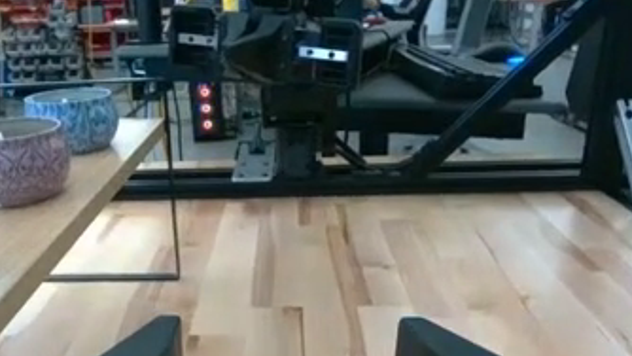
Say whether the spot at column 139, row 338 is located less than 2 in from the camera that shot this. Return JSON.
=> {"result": false}
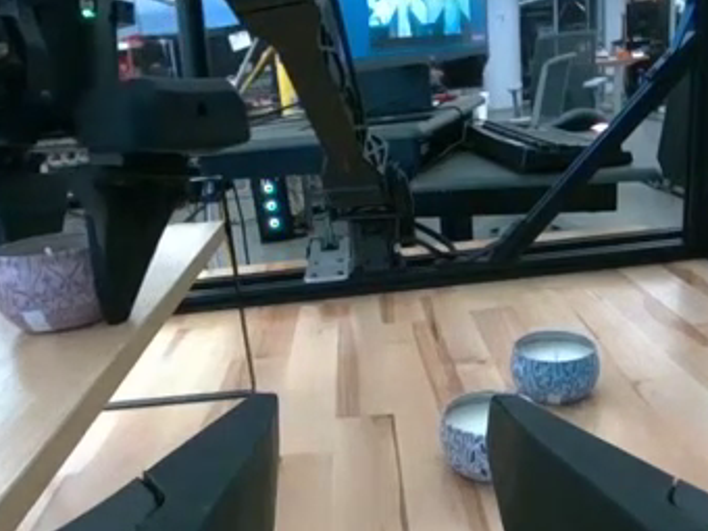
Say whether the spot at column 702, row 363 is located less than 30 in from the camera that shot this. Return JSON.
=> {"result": true}
